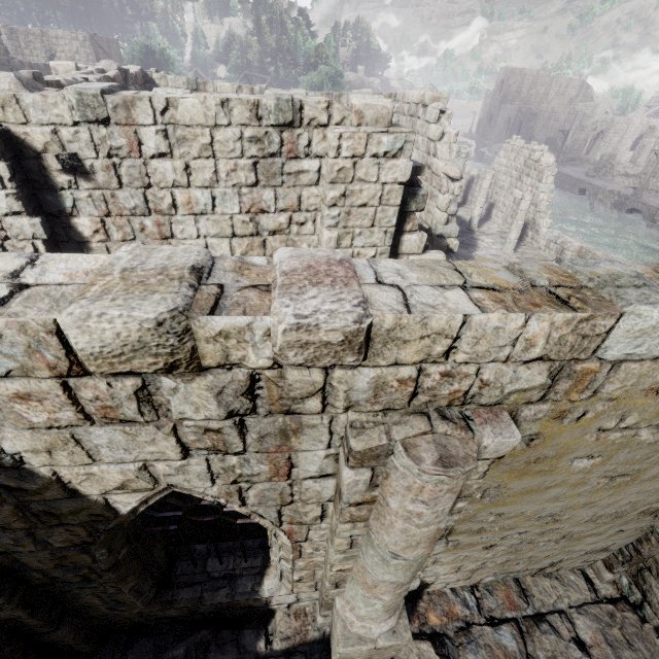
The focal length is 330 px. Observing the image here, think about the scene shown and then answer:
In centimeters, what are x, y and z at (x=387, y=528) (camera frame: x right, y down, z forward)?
(51, 173, 286)

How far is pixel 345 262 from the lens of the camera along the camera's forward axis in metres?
2.40

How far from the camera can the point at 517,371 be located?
245cm

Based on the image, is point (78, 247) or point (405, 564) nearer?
point (405, 564)

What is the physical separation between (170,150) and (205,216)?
1.02 m

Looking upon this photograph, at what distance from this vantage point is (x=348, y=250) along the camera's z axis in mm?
5914

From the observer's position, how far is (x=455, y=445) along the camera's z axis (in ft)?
7.93

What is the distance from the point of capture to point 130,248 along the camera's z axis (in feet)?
7.49

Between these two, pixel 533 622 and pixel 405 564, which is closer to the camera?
pixel 405 564

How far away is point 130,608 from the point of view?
4.58 m

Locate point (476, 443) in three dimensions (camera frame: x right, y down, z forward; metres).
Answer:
(1.11, 0.86, 2.50)

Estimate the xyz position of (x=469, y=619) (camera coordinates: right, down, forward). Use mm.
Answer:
(2367, 4917, 5590)

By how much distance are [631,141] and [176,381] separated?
263 ft

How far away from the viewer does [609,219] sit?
3569cm

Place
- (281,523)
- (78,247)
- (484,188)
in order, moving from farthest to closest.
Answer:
(484,188) → (78,247) → (281,523)

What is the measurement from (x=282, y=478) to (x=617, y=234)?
140ft

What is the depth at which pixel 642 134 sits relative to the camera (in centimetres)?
5703

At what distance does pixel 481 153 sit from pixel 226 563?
256 feet

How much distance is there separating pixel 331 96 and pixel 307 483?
46.9ft

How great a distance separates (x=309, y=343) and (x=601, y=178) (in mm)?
58868

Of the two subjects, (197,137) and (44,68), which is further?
(44,68)

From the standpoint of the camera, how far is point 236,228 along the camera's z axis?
18.5 feet

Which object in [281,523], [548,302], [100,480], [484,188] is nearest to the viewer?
[548,302]
